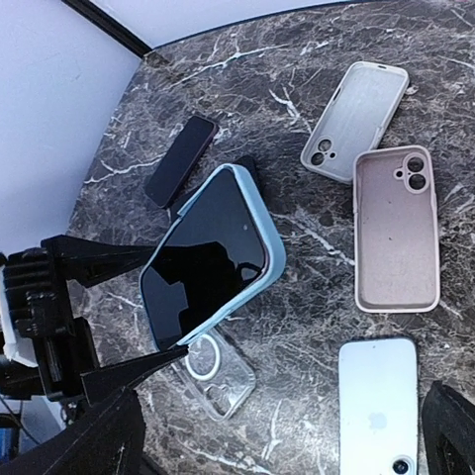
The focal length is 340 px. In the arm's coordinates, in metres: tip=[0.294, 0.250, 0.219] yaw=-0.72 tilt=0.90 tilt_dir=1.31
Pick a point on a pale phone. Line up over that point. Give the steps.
Pale phone: at (376, 368)
Going straight down, the gripper lands at: (402, 366)
Gap right in the image ≈ -0.023 m
Gap up in the image ≈ -0.001 m
Image right, in the arm's axes = (cos(yaw), sin(yaw)) = (cos(-0.72), sin(-0.72)) = (0.752, -0.659)
Image up, in the arm's axes = (-sin(yaw), cos(yaw)) = (0.659, 0.752)
Move = gap right · image right + gap up · image up = -0.023 · (0.752, -0.659) + (-0.001) · (0.659, 0.752) = (-0.018, 0.014) m
Target = tip + move = (0.294, 0.250) + (-0.018, 0.014) = (0.276, 0.264) m
Distance to move = √((-0.018)² + 0.014²) = 0.023 m
Lined up before moving (within 0.02 m)? 0.023 ≥ 0.02, so no
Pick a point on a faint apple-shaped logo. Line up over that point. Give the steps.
Faint apple-shaped logo: at (376, 418)
Going straight down, the gripper lands at: (402, 366)
Gap right in the image ≈ -0.024 m
Gap up in the image ≈ -0.045 m
Image right, in the arm's axes = (cos(yaw), sin(yaw)) = (cos(-0.72), sin(-0.72)) = (0.752, -0.659)
Image up, in the arm's axes = (-sin(yaw), cos(yaw)) = (0.659, 0.752)
Move = gap right · image right + gap up · image up = -0.024 · (0.752, -0.659) + (-0.045) · (0.659, 0.752) = (-0.048, -0.018) m
Target = tip + move = (0.294, 0.250) + (-0.048, -0.018) = (0.246, 0.232) m
Distance to move = √((-0.048)² + (-0.018)²) = 0.051 m
Lined up before moving (within 0.02 m)? 0.051 ≥ 0.02, so no
